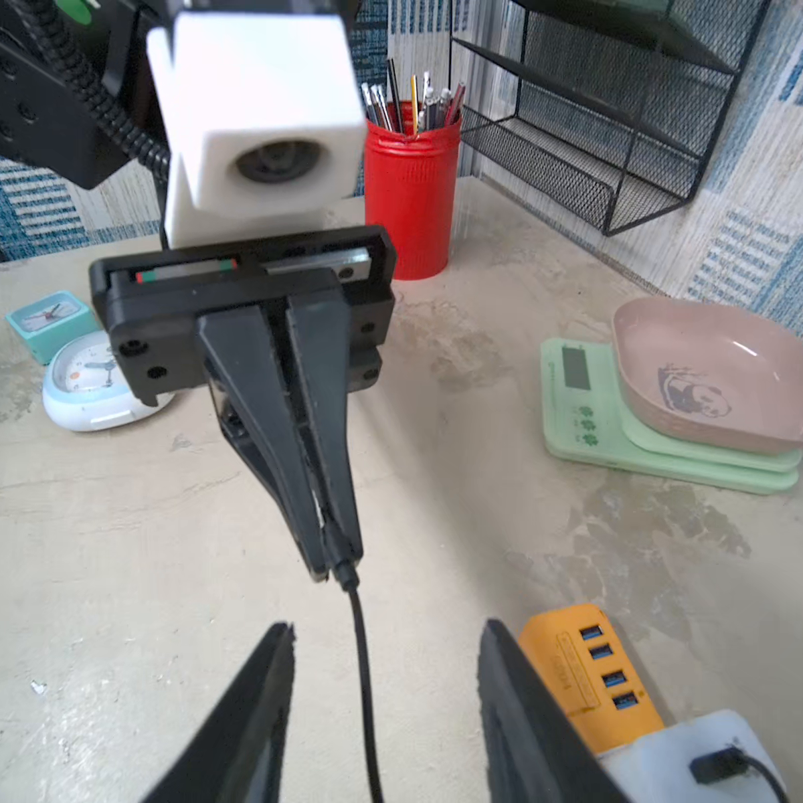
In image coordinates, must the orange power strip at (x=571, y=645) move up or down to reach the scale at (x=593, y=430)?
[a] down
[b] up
[b]
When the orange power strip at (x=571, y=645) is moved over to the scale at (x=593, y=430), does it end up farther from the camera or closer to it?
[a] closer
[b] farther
[b]
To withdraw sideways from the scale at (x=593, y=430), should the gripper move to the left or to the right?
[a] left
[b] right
[a]
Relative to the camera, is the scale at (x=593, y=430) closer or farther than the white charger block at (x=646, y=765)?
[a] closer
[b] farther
[b]
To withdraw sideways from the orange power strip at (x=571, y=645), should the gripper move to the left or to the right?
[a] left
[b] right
[a]
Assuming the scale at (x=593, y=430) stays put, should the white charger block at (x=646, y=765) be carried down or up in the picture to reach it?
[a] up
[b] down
[a]
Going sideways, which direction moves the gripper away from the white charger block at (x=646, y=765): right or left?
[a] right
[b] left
[b]
